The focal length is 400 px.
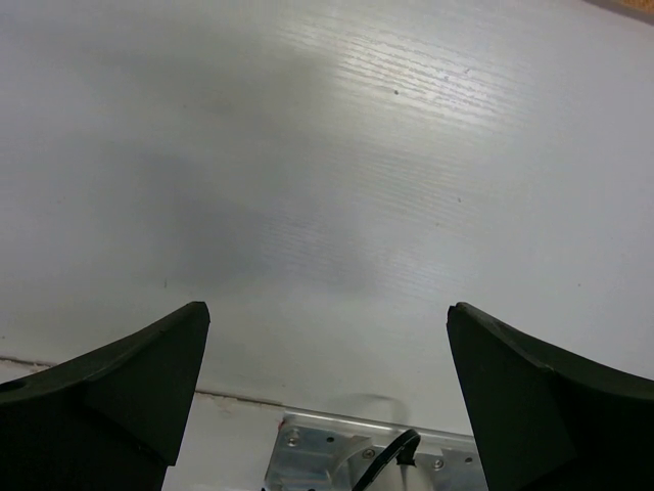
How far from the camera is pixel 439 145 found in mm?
239

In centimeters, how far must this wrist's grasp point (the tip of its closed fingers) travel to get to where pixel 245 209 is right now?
12.0

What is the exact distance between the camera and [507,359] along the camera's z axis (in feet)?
0.322

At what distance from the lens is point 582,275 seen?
281 mm

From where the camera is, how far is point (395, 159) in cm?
24.1

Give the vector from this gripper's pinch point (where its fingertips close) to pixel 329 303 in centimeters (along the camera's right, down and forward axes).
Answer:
(-0.1, 1.5, 12.7)

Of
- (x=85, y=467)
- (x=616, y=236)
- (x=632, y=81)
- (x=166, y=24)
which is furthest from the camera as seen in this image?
(x=616, y=236)

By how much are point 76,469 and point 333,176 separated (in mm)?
195

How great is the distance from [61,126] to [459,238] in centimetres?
24.6

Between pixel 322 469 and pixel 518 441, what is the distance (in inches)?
9.37

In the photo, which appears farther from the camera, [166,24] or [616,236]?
[616,236]

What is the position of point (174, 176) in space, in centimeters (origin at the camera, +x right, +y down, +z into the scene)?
(-9.5, -4.4, 23.7)

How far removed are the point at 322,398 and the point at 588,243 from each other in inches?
8.66

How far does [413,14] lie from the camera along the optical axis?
0.211 m

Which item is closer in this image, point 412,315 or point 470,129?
point 470,129

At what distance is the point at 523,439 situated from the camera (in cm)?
9.1

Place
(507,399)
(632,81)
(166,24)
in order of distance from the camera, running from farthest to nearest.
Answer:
(632,81) → (166,24) → (507,399)

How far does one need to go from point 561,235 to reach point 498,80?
11.3 cm

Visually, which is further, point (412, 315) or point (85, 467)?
point (412, 315)

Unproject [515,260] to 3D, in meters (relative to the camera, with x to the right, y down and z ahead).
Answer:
(0.123, 0.007, 0.273)

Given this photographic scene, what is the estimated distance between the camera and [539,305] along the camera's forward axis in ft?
0.944

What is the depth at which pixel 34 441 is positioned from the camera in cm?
6.3

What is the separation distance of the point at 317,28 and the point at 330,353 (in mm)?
209

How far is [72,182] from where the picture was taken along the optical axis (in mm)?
234

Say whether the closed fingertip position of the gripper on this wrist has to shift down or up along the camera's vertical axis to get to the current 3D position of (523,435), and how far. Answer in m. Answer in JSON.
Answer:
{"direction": "down", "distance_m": 0.020}

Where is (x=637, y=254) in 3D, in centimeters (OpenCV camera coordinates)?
(21.1, 0.3, 27.7)

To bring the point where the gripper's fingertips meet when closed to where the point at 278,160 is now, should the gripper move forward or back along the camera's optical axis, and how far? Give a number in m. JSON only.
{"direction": "forward", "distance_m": 0.088}
